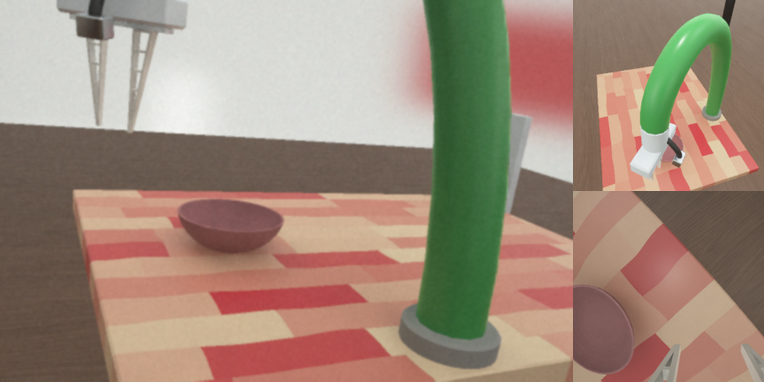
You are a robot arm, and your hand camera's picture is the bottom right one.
Prompt: Is the bowl at pixel <594, 329> less than 5 in away from where the picture was taken?
Response: no

Prompt: How far does the camera sit from the point at <721, 230> in inches?
Response: about 31.2 in

Prompt: From the camera's point of view, which is nearer: the point at <660, 273> or the point at <610, 375>?
Response: the point at <660, 273>

